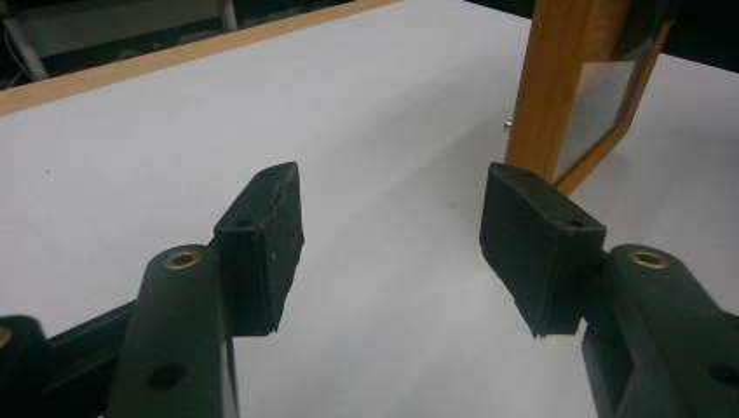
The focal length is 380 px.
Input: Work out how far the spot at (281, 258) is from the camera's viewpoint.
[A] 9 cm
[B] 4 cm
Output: A
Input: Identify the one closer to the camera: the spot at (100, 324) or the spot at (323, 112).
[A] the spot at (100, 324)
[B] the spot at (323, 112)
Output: A
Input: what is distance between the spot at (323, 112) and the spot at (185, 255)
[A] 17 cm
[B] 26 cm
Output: B
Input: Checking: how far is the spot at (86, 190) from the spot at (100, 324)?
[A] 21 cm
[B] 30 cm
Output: A
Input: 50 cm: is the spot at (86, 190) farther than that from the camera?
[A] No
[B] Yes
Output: A
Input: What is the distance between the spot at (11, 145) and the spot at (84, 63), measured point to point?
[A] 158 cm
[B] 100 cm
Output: A
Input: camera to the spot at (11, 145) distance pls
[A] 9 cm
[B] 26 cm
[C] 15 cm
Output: B
